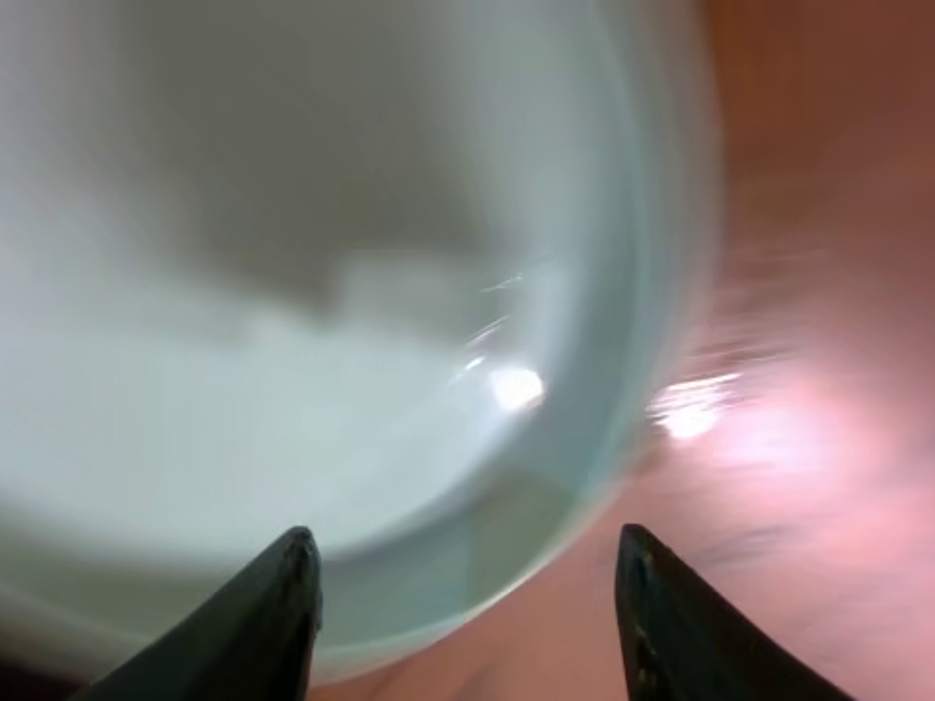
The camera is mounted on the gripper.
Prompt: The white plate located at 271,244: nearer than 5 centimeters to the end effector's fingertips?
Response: no

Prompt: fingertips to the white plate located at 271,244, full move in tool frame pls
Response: 3.7 centimeters left, then 3.7 centimeters up, then 5.2 centimeters forward

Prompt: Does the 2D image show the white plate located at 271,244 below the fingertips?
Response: no

